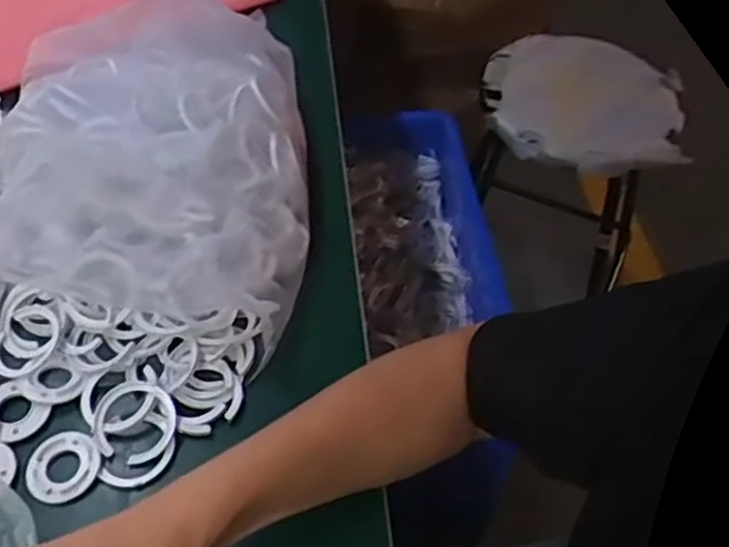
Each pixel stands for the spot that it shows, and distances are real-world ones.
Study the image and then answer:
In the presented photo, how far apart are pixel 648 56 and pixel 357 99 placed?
1.982ft

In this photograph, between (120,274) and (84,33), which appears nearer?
(120,274)

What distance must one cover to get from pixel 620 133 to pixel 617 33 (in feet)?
0.581

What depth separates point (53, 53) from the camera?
0.643 meters

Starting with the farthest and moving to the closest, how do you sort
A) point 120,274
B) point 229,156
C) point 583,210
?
point 583,210 → point 229,156 → point 120,274

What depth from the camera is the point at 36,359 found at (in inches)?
19.47

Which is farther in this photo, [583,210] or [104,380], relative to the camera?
[583,210]

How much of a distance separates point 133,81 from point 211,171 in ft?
0.391

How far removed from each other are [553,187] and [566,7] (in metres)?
0.356

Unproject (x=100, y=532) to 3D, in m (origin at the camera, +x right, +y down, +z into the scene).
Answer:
(-0.121, 0.119, 0.340)

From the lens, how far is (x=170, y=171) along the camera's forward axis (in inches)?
21.24

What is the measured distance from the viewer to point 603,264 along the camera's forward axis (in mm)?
1080

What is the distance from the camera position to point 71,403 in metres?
0.485

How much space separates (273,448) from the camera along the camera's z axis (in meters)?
0.390

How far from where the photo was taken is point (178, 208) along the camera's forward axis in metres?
0.529

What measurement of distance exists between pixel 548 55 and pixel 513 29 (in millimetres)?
292

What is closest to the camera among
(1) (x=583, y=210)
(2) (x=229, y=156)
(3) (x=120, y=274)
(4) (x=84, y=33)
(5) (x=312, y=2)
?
(3) (x=120, y=274)

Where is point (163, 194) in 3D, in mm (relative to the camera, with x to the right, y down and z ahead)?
(-144, -57, 532)

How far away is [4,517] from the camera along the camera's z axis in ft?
1.318

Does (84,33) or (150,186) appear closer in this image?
(150,186)

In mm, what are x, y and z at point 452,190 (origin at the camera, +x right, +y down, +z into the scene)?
(123, -116, 1030)

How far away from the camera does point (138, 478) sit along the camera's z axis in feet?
1.503

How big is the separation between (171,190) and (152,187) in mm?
14
